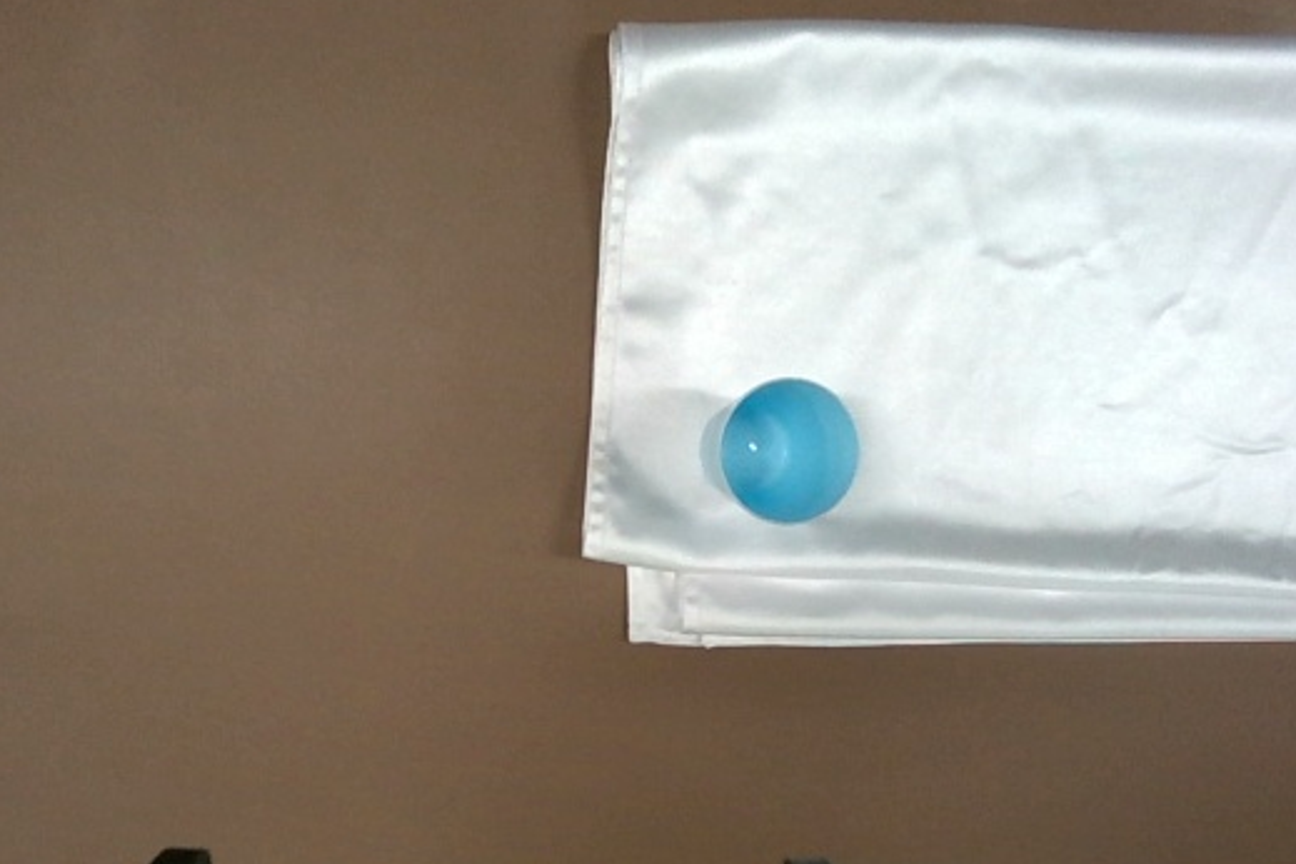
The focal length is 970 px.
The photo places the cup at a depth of 51.1 cm.
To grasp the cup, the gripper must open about 7.5 cm.
